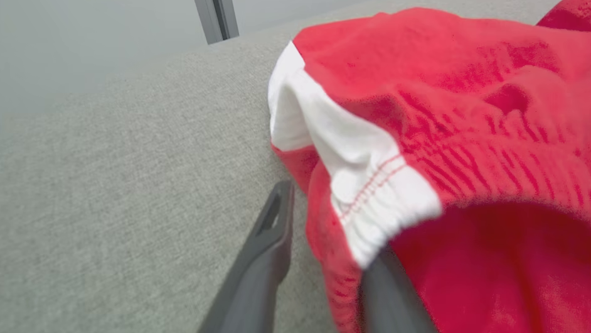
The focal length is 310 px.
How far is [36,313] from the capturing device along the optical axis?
11.9cm

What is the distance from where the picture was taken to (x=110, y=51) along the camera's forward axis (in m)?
0.52

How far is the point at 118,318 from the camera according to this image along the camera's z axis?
0.11m

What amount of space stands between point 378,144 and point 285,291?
6.7 centimetres

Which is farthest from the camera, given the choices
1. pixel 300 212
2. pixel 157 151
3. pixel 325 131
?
pixel 157 151

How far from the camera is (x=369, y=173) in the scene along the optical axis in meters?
0.08

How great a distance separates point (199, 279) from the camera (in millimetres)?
121

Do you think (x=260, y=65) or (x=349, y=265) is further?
(x=260, y=65)

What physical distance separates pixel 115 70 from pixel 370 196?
592 mm

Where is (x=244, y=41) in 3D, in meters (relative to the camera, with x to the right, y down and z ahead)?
(-0.045, -0.112, 0.282)

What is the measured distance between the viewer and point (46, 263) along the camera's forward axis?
0.13 meters

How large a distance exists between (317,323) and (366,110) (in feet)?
0.24

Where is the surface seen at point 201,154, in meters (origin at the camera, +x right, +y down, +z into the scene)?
(-0.050, -0.006, 0.170)

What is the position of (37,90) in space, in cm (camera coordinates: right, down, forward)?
(-40.5, -12.0, 50.8)

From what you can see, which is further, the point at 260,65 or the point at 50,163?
the point at 260,65

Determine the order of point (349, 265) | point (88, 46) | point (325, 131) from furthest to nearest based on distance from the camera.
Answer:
point (88, 46)
point (325, 131)
point (349, 265)

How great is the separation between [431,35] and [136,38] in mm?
528

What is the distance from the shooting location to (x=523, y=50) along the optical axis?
0.414ft

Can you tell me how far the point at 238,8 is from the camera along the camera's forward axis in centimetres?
56.9

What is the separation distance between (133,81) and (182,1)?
34.8 cm

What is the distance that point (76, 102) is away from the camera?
0.24 m

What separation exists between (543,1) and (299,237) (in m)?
0.39

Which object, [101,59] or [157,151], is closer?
[157,151]
